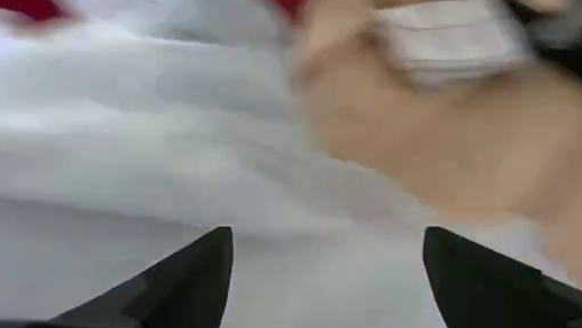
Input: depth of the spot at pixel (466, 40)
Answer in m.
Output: I'd estimate 0.516 m.
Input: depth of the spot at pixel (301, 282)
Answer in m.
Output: I'd estimate 0.346 m.
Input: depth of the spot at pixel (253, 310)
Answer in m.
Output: I'd estimate 0.327 m.
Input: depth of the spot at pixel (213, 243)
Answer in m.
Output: I'd estimate 0.091 m.
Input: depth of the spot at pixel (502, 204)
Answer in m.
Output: I'd estimate 0.411 m.
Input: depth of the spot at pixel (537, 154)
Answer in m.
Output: I'd estimate 0.452 m.
